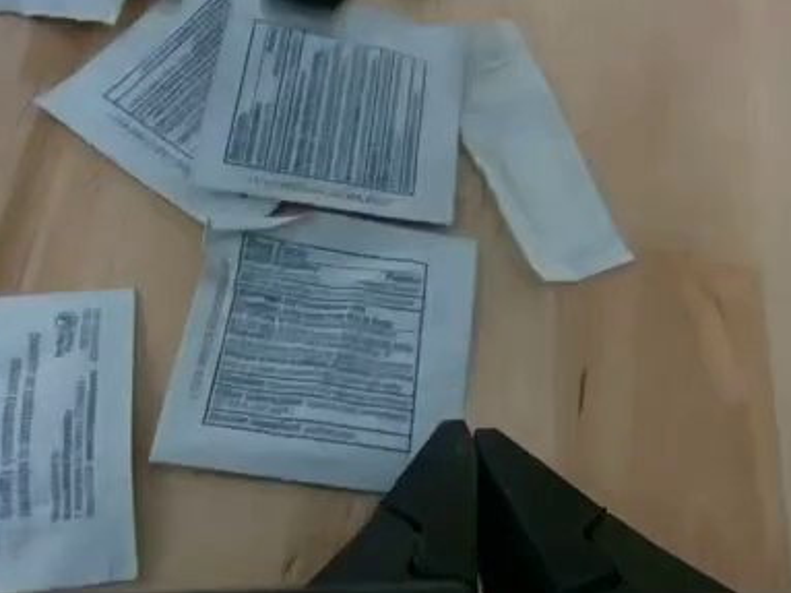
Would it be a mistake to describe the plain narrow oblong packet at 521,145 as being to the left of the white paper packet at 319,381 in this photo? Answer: Yes.
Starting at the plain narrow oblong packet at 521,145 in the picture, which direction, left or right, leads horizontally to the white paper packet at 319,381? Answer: Left.
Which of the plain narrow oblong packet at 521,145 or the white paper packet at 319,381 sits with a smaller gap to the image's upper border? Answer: The plain narrow oblong packet.
